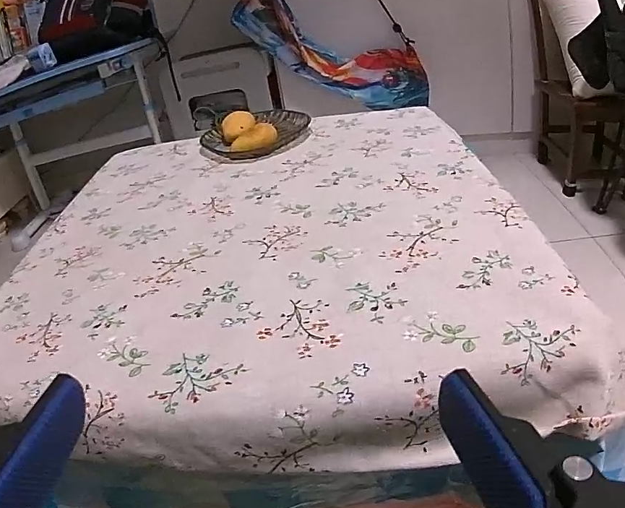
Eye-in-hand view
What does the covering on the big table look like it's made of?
Printed fabric
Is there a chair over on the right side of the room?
Yes, a dark wooden one.
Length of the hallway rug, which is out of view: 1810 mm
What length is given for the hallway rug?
1810 mm
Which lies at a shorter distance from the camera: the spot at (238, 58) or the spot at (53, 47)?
The spot at (53, 47) is the nearer one.
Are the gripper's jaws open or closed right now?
The gripper is open, with its two jaws spread wide apart.
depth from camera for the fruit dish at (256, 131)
Approximately 538 mm.
